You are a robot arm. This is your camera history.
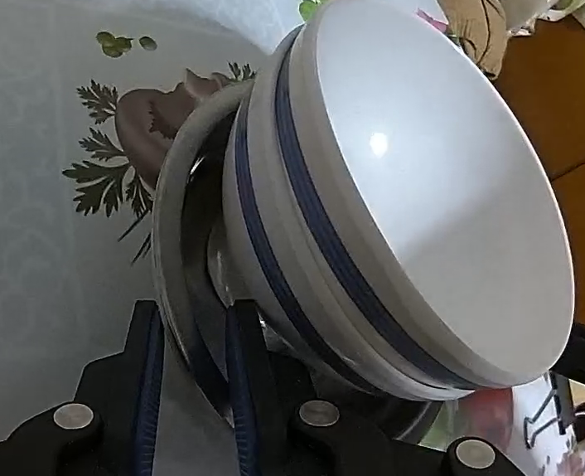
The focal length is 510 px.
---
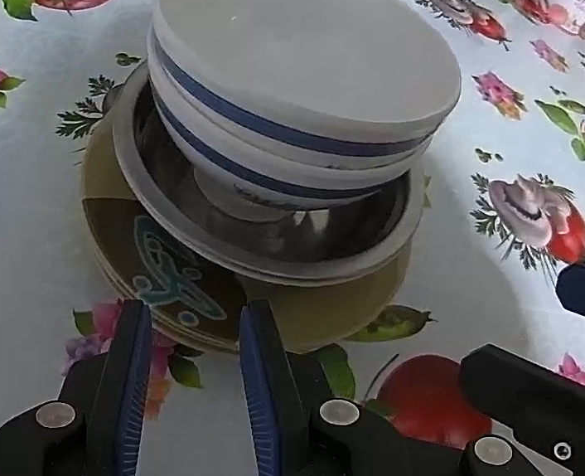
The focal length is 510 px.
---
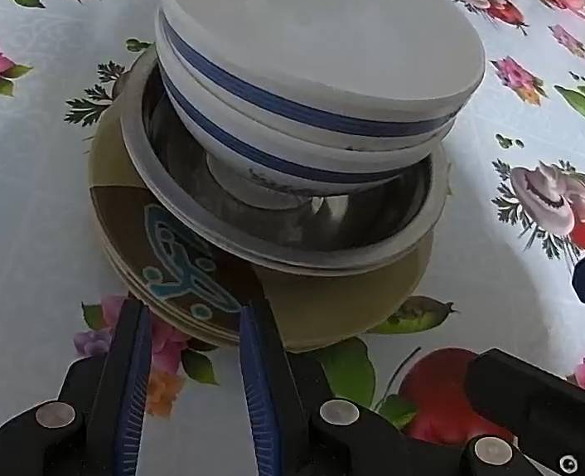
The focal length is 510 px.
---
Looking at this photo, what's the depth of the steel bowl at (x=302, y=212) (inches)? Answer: 8.1 inches
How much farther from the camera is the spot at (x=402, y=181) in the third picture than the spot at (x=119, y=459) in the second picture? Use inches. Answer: 5.1 inches
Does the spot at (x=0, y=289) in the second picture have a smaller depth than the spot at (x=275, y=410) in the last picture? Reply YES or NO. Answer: NO
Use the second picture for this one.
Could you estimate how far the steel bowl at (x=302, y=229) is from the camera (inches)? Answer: 8.4 inches
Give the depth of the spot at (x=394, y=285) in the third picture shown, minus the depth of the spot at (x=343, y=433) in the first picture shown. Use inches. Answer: 4.6 inches
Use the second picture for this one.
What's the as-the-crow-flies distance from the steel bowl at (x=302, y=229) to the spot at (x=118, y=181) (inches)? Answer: 3.1 inches
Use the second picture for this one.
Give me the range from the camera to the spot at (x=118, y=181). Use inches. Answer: 7.7 inches
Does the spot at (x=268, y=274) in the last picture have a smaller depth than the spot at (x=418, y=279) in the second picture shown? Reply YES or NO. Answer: YES
